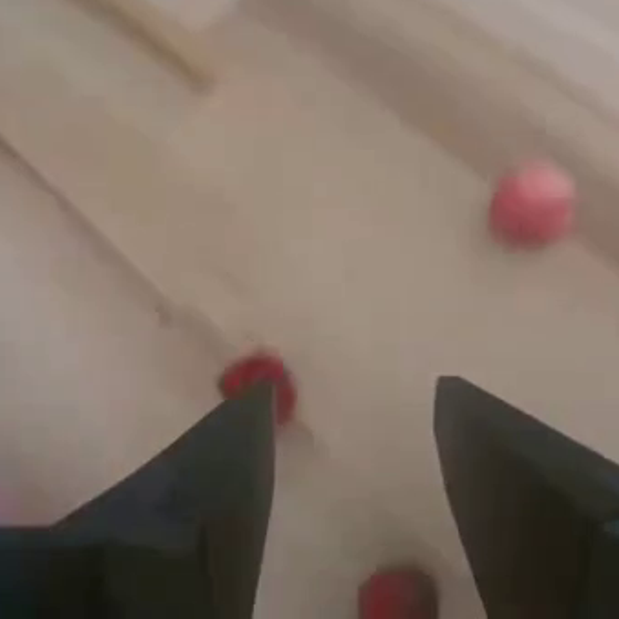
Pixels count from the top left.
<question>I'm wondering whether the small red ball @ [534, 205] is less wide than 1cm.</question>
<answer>no</answer>
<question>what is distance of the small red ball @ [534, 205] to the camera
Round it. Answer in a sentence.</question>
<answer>The distance from the camera to the small red ball @ [534, 205] is 20cm.</answer>
